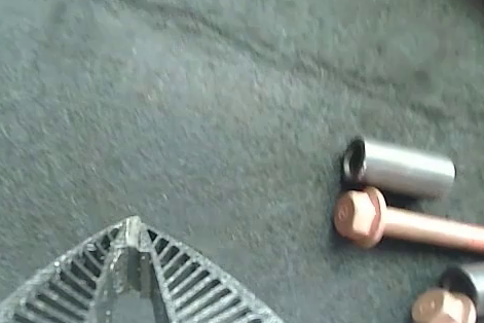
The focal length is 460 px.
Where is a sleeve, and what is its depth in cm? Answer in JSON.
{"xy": [399, 168], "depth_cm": 17.7}
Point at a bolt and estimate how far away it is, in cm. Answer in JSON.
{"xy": [424, 225], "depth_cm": 17.2}
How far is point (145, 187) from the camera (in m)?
0.176
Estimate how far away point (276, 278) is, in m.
0.168
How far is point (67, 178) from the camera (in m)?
0.178
